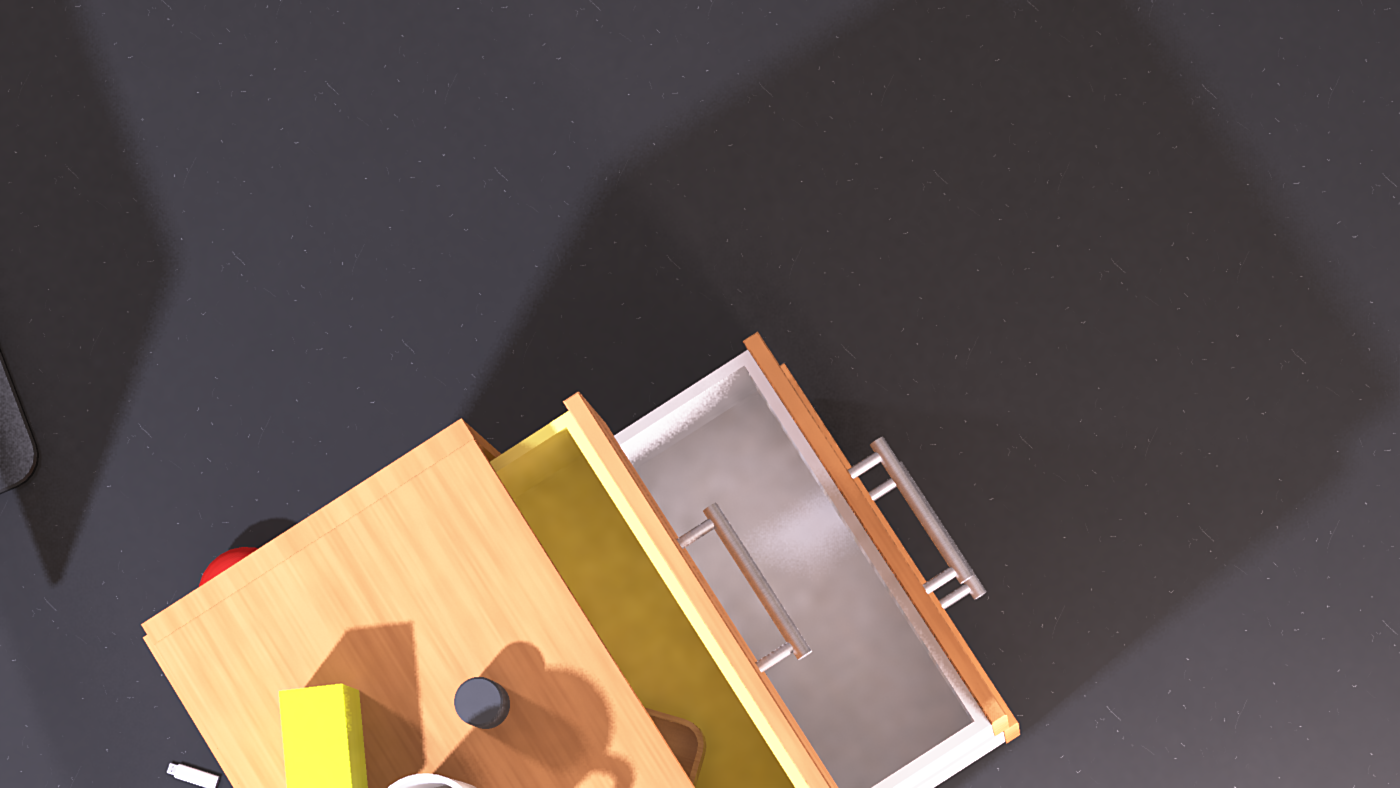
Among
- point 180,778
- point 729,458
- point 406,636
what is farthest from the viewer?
point 180,778

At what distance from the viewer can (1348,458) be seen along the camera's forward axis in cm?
285.3

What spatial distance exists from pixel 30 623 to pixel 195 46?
0.48 metres

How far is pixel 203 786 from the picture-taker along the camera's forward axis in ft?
9.49

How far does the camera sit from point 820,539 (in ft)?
8.83

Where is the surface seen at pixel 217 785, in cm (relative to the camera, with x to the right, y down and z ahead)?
(-37.6, 30.5, 289.7)

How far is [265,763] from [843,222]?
2.522 ft

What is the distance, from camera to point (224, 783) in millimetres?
2897

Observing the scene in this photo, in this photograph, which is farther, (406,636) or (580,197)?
(580,197)

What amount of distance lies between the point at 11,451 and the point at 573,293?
1.515 ft

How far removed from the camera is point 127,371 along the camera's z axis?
2.95 m

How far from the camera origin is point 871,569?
8.812ft

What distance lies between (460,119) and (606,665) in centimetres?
72.9

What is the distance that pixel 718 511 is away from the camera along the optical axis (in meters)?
2.45

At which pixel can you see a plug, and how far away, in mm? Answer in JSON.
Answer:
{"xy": [193, 775], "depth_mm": 2892}

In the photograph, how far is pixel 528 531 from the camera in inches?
93.37

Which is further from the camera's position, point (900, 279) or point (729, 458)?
point (900, 279)

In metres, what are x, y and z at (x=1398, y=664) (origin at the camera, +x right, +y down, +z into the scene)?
(0.531, 0.206, 2.827)
